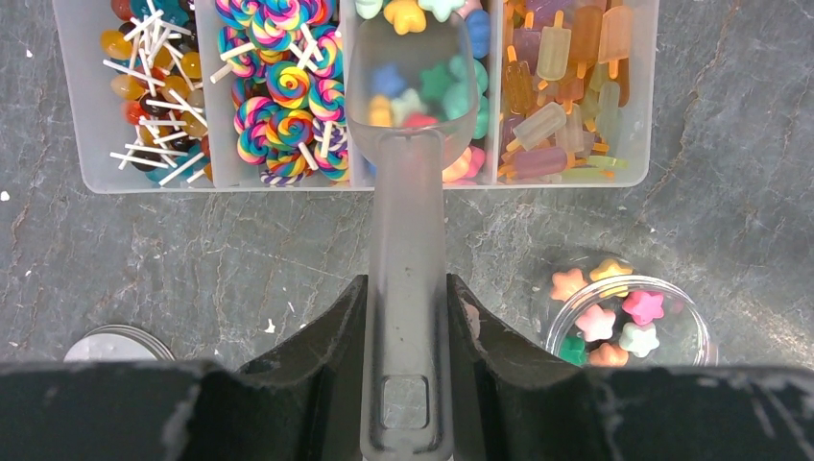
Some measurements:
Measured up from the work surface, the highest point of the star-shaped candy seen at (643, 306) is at 2.0 centimeters.
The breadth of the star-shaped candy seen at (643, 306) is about 2.3 centimeters.
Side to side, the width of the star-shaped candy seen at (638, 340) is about 2.3 centimeters.
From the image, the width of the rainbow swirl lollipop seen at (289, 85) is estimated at 2.4 centimeters.
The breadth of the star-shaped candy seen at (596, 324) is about 2.3 centimeters.
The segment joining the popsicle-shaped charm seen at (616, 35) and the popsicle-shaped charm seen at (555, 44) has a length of 2.9 centimeters.
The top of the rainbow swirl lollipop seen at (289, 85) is 3.8 centimeters above the work surface.
